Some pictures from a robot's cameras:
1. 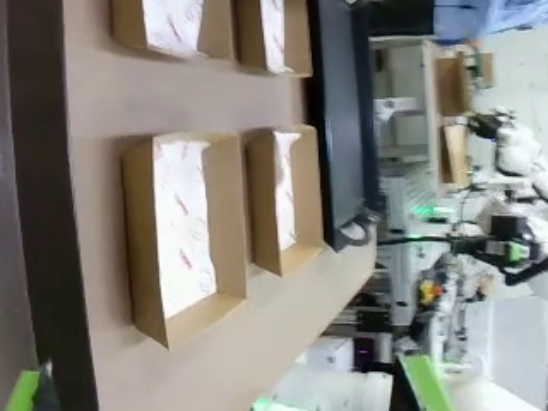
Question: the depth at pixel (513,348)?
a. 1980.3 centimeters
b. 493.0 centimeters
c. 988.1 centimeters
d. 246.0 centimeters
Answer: d. 246.0 centimeters

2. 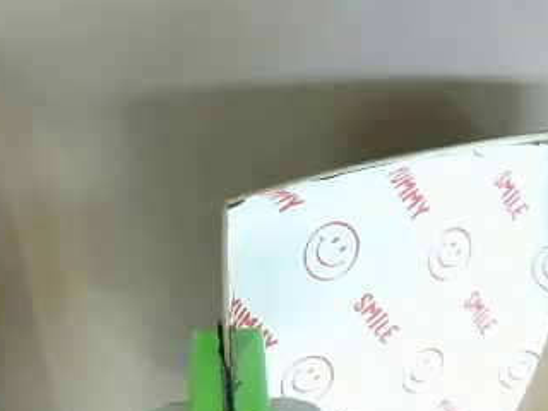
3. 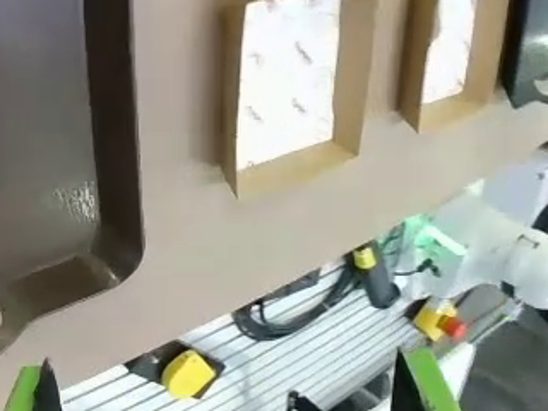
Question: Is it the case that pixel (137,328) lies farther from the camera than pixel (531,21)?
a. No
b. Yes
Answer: a. No

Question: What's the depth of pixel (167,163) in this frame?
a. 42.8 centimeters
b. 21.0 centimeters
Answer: a. 42.8 centimeters

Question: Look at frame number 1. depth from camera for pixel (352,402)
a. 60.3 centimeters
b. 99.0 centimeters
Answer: b. 99.0 centimeters

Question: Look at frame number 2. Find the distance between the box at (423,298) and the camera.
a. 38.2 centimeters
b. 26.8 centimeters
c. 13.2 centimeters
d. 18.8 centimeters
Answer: d. 18.8 centimeters

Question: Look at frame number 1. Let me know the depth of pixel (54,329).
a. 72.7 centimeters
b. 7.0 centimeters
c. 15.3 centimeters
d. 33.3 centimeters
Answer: d. 33.3 centimeters

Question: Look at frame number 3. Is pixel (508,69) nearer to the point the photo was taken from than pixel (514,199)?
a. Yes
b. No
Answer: a. Yes

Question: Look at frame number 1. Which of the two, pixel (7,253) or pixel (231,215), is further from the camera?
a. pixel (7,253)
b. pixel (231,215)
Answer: b. pixel (231,215)

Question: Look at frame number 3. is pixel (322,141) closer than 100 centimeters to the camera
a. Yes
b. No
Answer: a. Yes

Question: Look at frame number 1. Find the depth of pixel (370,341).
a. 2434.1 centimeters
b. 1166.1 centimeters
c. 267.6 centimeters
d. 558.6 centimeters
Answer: c. 267.6 centimeters

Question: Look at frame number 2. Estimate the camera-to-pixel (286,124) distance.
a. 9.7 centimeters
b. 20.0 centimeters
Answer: b. 20.0 centimeters

